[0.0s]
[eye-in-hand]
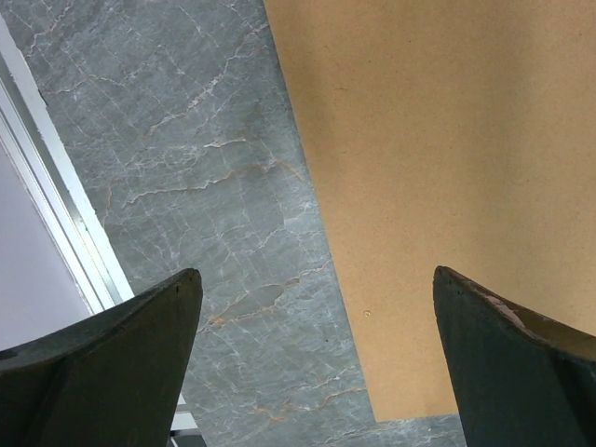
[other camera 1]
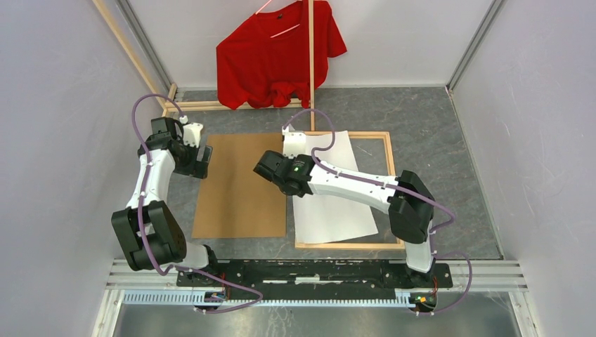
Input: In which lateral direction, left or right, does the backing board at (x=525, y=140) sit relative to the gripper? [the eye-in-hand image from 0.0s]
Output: It's right for the backing board at (x=525, y=140).
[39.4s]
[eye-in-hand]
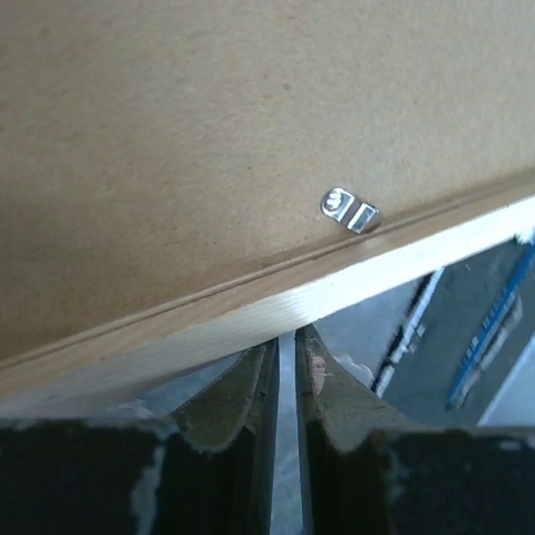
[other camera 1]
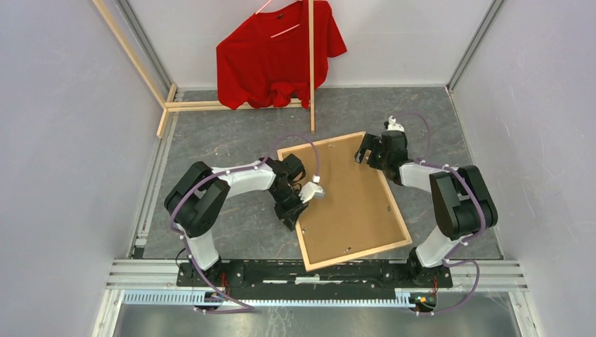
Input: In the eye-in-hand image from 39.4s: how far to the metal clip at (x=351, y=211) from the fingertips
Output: I'd put it at 4.2 centimeters.
